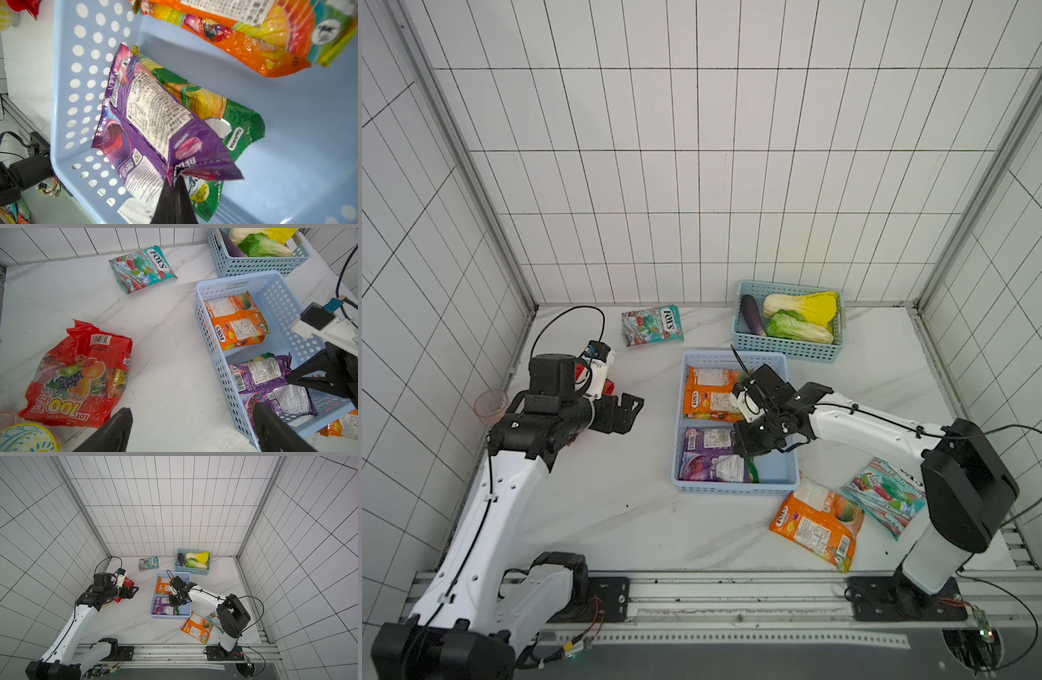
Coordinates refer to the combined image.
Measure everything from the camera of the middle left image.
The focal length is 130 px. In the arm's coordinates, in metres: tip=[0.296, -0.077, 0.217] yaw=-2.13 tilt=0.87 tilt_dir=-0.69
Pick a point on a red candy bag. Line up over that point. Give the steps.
Red candy bag: at (77, 375)
Spot straight below the gripper: (172, 400)
Offset right in the image ~ -0.166 m
Offset up in the image ~ 0.041 m
Image right, in the arm's axes = (cos(yaw), sin(yaw)) = (cos(-2.13), sin(-2.13)) = (-0.531, -0.848)
Image up, in the arm's axes = (-sin(yaw), cos(yaw)) = (0.848, -0.531)
Move = offset right * image right + offset up * image up = -0.166 * (-0.531, -0.848) + 0.041 * (0.848, -0.531) = (0.123, 0.119) m
Goal = tip + move = (0.296, -0.077) + (0.123, 0.119) = (0.419, 0.042) m
Length of the move = sqrt(0.123**2 + 0.119**2) = 0.171 m
Already lined up (within 0.02 m)? 0.171 >= 0.02, so no
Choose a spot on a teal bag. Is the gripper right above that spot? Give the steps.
Teal bag: at (141, 266)
Spot straight below the gripper: (172, 400)
Offset right in the image ~ -0.101 m
Offset up in the image ~ 0.329 m
Image right, in the arm's axes = (cos(yaw), sin(yaw)) = (cos(-2.13), sin(-2.13)) = (-0.531, -0.848)
Image up, in the arm's axes = (-sin(yaw), cos(yaw)) = (0.848, -0.531)
Move = offset right * image right + offset up * image up = -0.101 * (-0.531, -0.848) + 0.329 * (0.848, -0.531) = (0.333, -0.089) m
Goal = tip + move = (0.296, -0.077) + (0.333, -0.089) = (0.629, -0.166) m
Length of the move = sqrt(0.333**2 + (-0.089)**2) = 0.345 m
Lined up (within 0.02 m)? 0.345 >= 0.02, so no
